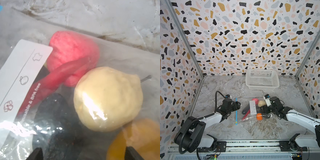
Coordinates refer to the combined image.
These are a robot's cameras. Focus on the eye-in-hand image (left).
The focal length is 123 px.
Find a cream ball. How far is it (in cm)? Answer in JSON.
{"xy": [107, 98], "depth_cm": 11.1}
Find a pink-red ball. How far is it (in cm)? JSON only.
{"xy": [73, 51], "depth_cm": 13.4}
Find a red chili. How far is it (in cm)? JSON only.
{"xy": [63, 72], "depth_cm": 12.4}
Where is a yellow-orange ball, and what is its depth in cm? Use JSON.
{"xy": [150, 149], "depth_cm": 10.1}
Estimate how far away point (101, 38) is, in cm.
20.5
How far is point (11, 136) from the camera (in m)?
0.110
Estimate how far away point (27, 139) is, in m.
0.107
